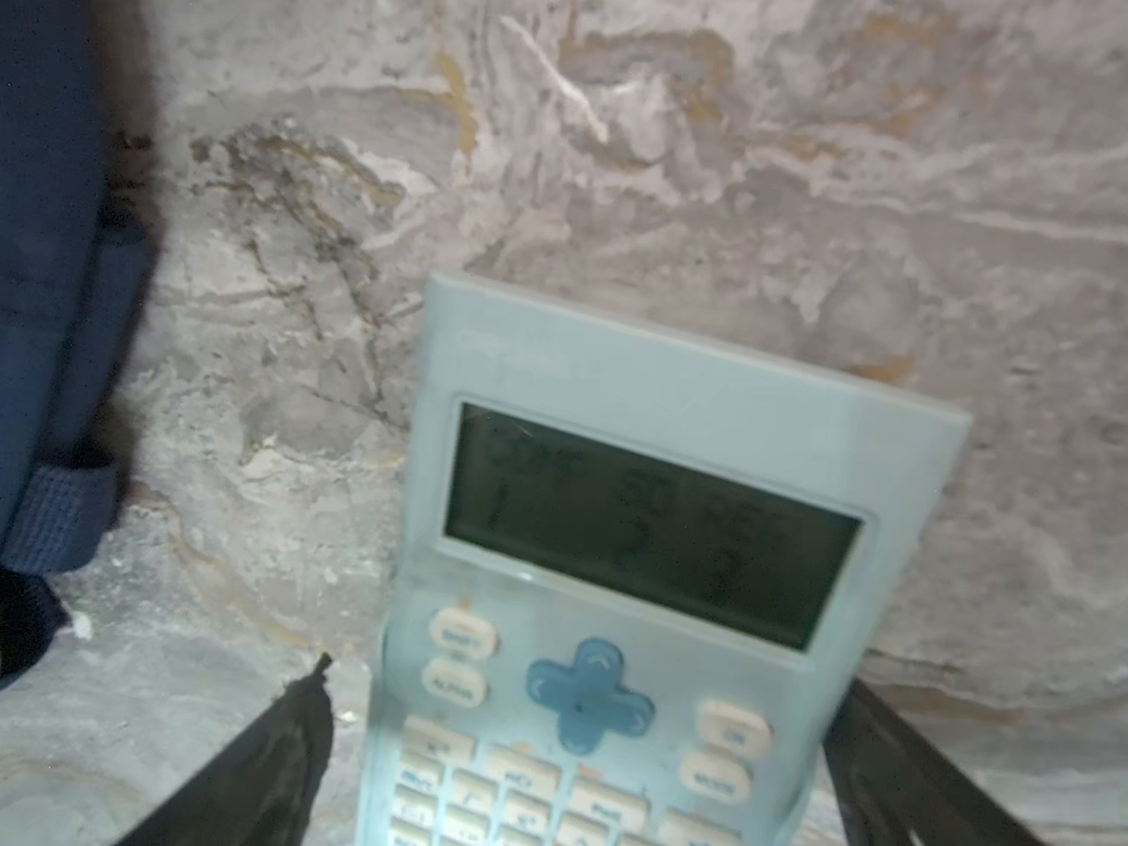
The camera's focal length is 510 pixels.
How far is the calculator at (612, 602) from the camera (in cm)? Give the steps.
Real span ≈ 7.5 cm
Opposite edges: (396, 573), (868, 638)
Span in the image = sqrt((868 - 396)^2 + (638 - 573)^2) = 476 px
Distance = focal length * real span / span in the image = 510 * 7.5 / 476 = 8.0 cm
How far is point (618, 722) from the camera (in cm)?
8.6
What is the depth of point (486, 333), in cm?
7.5
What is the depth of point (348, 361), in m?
0.096
